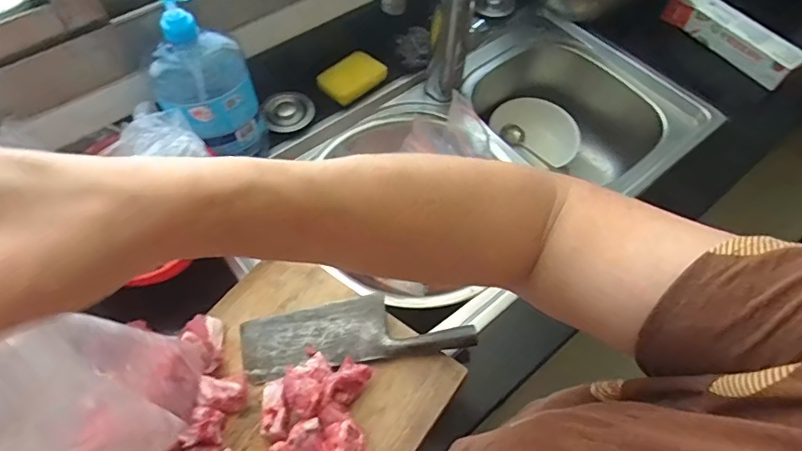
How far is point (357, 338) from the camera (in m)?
0.564
